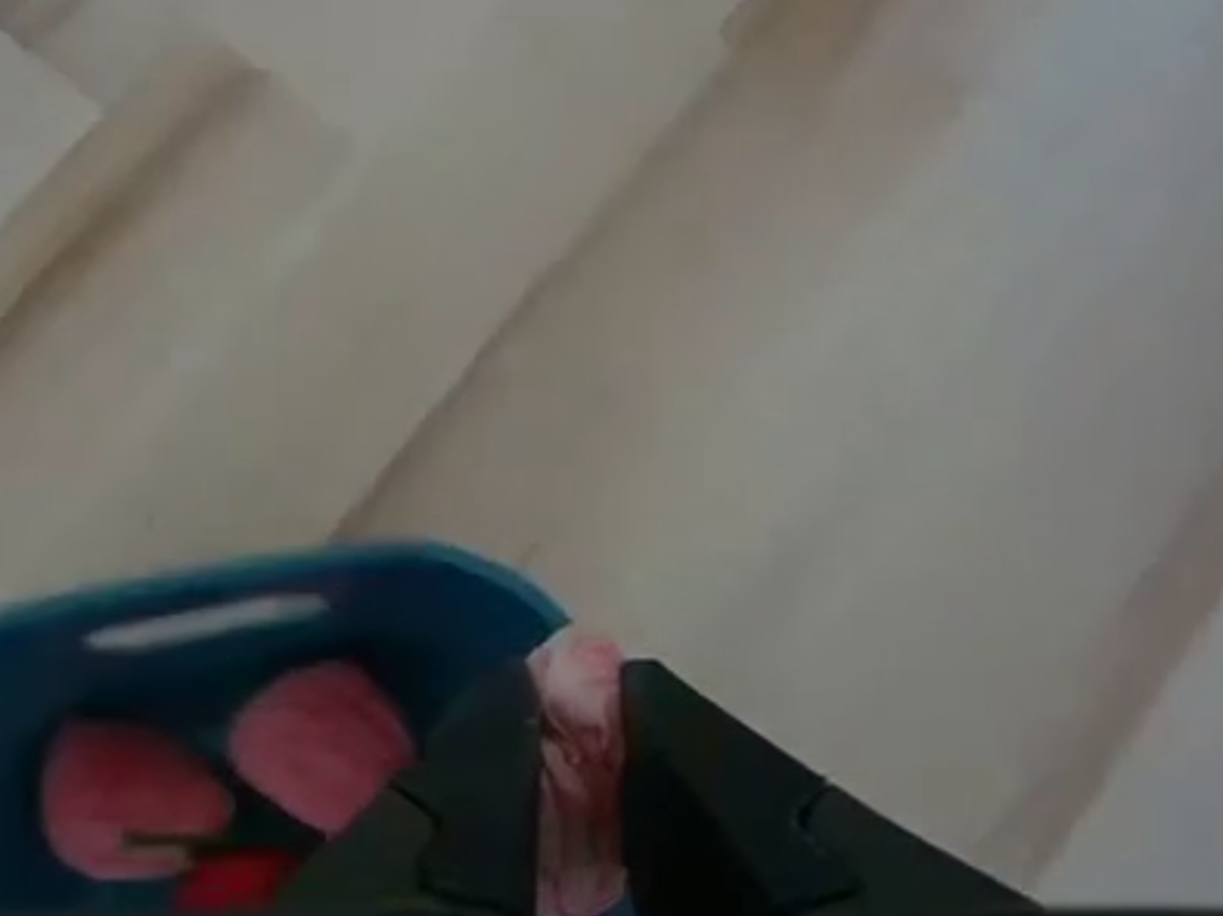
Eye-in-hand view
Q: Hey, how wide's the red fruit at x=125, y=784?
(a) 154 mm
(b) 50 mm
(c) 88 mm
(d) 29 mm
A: (d)
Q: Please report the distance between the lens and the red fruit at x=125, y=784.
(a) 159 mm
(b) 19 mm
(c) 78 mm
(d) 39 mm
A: (a)
